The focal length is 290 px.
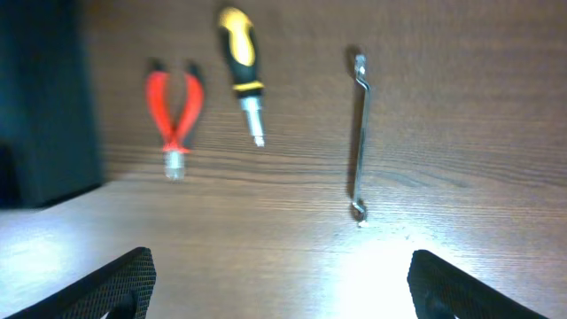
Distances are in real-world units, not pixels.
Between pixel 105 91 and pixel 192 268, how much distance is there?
0.666 ft

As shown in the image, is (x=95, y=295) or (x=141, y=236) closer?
(x=95, y=295)

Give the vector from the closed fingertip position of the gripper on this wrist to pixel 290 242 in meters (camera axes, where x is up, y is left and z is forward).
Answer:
(-0.053, -0.010, 0.208)

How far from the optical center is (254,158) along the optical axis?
0.290m

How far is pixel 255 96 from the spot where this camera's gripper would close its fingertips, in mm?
193

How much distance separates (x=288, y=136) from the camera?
0.286 meters

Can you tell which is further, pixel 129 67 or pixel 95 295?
pixel 129 67

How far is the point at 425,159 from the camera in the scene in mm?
285

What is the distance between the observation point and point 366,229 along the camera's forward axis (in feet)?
0.977

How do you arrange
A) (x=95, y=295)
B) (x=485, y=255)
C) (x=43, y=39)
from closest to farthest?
(x=95, y=295) → (x=43, y=39) → (x=485, y=255)

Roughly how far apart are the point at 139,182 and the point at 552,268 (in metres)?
0.441

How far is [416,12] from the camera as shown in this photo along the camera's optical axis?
0.266 metres

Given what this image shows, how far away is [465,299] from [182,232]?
11.17 inches

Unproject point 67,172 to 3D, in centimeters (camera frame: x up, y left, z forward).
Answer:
(-1.2, 18.5, 24.7)

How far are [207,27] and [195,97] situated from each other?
6.9cm

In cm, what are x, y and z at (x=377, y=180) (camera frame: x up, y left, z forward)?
(-2.2, -9.8, 29.0)

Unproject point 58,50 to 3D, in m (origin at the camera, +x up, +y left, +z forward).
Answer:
(0.091, 0.189, 0.242)

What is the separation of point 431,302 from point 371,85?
22.9 cm

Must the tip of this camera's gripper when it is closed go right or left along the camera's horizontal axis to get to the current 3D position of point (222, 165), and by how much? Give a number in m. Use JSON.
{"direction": "left", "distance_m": 0.059}

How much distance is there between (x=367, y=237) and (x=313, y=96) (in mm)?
156

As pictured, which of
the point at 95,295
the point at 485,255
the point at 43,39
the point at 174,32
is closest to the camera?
the point at 95,295

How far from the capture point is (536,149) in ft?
0.924

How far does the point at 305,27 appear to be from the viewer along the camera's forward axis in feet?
0.886

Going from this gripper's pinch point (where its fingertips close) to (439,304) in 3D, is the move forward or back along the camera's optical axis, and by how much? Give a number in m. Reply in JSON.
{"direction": "back", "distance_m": 0.017}

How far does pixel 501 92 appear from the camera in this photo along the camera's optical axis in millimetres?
274

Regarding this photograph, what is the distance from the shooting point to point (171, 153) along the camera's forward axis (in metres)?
0.283

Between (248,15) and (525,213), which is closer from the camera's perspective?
(248,15)
